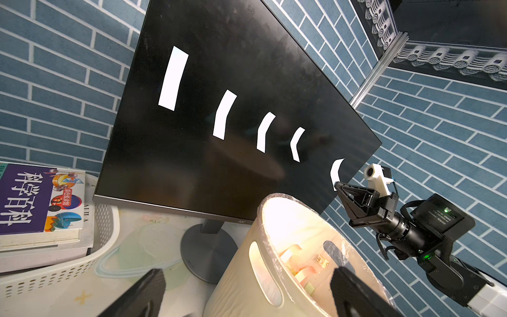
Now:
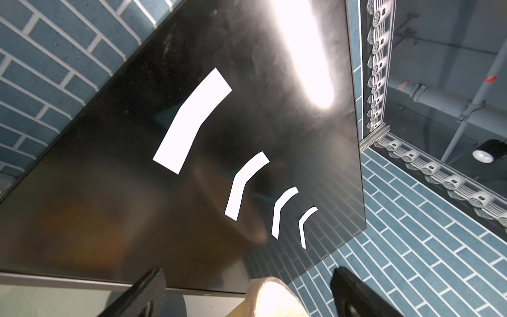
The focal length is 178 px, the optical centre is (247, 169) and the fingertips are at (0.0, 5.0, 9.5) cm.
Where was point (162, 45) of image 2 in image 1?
[144, 45]
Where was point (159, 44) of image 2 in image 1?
[142, 46]
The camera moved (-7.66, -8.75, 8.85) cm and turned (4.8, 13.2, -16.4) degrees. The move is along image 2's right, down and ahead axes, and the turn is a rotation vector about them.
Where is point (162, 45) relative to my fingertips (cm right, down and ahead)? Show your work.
Match in image 1: (144, 45)
Lens distortion: small, but non-square pixels can throw off triangulation
Depth ≈ 10.5 cm
Right of the camera ≈ -5.0 cm
Down from the camera ≈ -6.9 cm
Offset = (right, down, depth) − fingertips = (-5.0, -6.9, 10.5) − (0.0, 5.0, 9.5) = (-5.0, -11.9, 1.0) cm
Between the fingers? no
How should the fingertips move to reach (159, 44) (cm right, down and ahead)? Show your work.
Match in image 1: (142, 46)
Lens distortion: small, but non-square pixels can throw off triangulation
Depth ≈ 10.5 cm
Right of the camera ≈ -5.2 cm
Down from the camera ≈ -7.0 cm
Offset = (right, down, depth) − fingertips = (-5.2, -7.0, 10.5) − (0.0, 5.0, 9.5) = (-5.2, -12.0, 1.0) cm
Between the fingers? no
